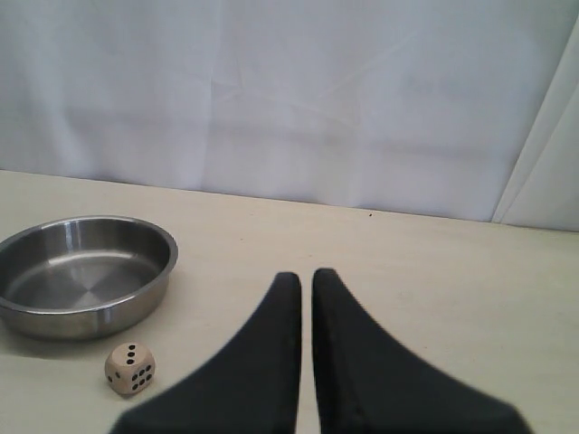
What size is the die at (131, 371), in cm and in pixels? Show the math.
Real size ≈ 3.9 cm
Opposite edges: (118, 345), (141, 389)
Apparent size = √((141 - 118)² + (389 - 345)²) = 50 px
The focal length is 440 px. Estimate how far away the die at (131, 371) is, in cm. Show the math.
Distance from the camera = focal length · real size / apparent size = 440 · 3.9 / 50 = 34.3 cm
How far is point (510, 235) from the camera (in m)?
0.685
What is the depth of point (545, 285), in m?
0.561
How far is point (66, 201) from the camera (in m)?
0.649
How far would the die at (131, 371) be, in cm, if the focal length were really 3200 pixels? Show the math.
Distance from the camera = focal length · real size / apparent size = 3200 · 3.9 / 50 = 249.6 cm
